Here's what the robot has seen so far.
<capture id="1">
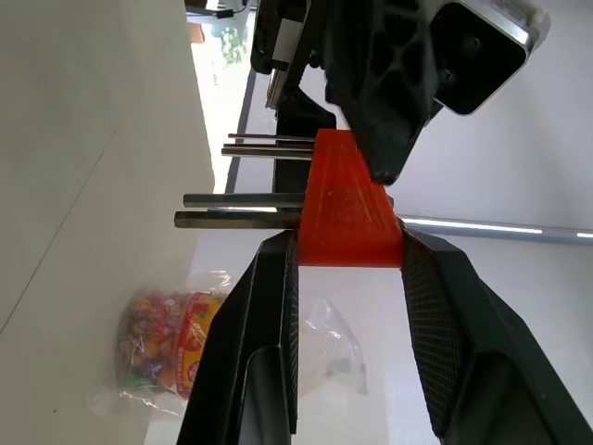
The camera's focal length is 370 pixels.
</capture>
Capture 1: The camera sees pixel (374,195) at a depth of 102 mm.
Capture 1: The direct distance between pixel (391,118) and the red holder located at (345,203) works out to 25 mm.
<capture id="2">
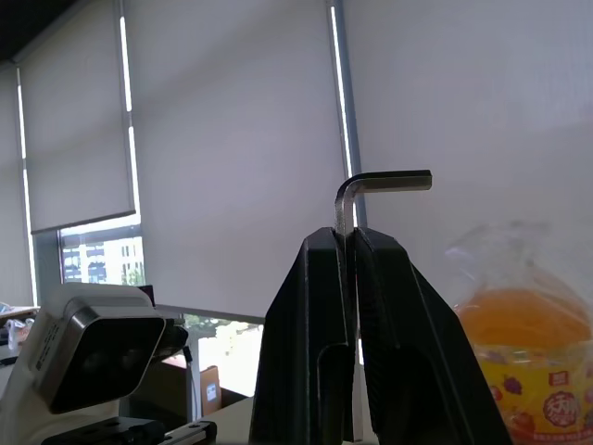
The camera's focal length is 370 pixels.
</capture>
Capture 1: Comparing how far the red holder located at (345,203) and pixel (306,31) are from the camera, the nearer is the red holder located at (345,203).
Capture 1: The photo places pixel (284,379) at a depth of 62 mm.
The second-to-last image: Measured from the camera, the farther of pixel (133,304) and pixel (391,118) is pixel (133,304).
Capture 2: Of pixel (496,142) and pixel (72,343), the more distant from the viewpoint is pixel (496,142).
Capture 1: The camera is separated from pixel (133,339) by 403 mm.
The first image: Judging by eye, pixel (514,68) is 128 mm from the camera.
